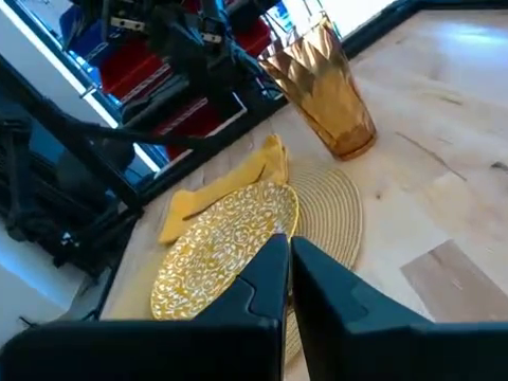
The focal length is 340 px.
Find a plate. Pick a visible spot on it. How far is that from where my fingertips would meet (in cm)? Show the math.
Where the fingertips would meet: pixel (289, 249), depth: about 10.9 cm
Plate: pixel (213, 250), depth: about 45.6 cm
Ahead = object depth - fingertip depth = 45.6 - 10.9 = 34.7 cm
Right of the fingertips: about -6.7 cm
Down from the fingertips: about 6.0 cm
Straight-line distance = sqrt(ahead^2 + right^2 + down^2) = sqrt(34.7^2 + (-6.7)^2 + 6.0^2) = 35.8 cm
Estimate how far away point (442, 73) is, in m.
0.448
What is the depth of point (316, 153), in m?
0.488
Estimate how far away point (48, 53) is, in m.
2.813
